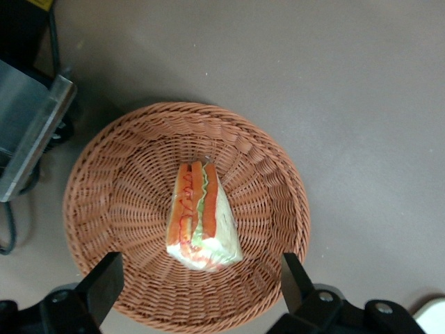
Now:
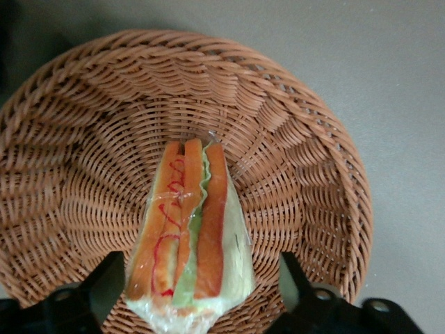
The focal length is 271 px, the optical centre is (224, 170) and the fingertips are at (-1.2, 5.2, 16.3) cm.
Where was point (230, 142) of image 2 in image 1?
[219, 162]
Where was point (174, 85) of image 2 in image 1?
[183, 129]
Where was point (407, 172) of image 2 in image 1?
[337, 174]
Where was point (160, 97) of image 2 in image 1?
[174, 136]
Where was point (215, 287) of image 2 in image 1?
[212, 233]
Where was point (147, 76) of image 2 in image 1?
[167, 126]
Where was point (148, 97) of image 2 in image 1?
[166, 137]
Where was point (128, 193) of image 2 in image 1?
[155, 199]
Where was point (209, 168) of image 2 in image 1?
[207, 177]
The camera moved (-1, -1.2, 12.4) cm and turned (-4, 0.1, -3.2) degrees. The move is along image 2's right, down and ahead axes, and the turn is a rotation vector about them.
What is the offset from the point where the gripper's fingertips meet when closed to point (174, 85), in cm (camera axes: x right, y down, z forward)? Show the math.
Match in image 1: (183, 129)
Lens distortion: small
With the camera's turn undone = (183, 129) rotated by (4, -0.1, 3.2) degrees = (185, 107)
Shift in y = 107 - 85 = 22 px
Pixels from centre = 107 - 170 = -63 px
Depth = (focal length * move down - pixels from centre * move ahead) / shift = (271 * (-1.2) - (-63) * 12.4) / 22 = (-325.2 - (-781.2)) / 22 = 456 / 22 = 20.7 cm
Right of the camera = (x - centre x) * depth / focal length = (174 - 224) * 20.7 / 271 = -3.8 cm
Down from the camera = (y - centre y) * depth / focal length = (85 - 170) * 20.7 / 271 = -6.5 cm
From the fingertips = (right, down, depth) - fingertips = (-3.8, -6.5, 20.7) - (-1.2, 5.2, 16.3) = (-2.6, -11.7, 4.4) cm
Between the fingers? no
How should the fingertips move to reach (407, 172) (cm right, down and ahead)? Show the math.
Match in image 1: (337, 174)
Lens distortion: small
With the camera's turn undone = (337, 174) rotated by (4, -0.1, 3.2) degrees = (337, 161)
Shift in x = 337 - 407 = -70 px
Pixels from centre = 337 - 224 = 113 px
Depth = (focal length * move right - pixels from centre * move ahead) / shift = (271 * (-1) - 113 * 12.4) / (-70) = (-271 - 1401.2) / (-70) = -1672.2 / (-70) = 23.9 cm
Right of the camera ~ 16.3 cm
Down from the camera ~ 0.1 cm
From the fingertips = (right, down, depth) - fingertips = (16.3, 0.1, 23.9) - (-1.2, 5.2, 16.3) = (17.5, -5.1, 7.6) cm
Between the fingers? no
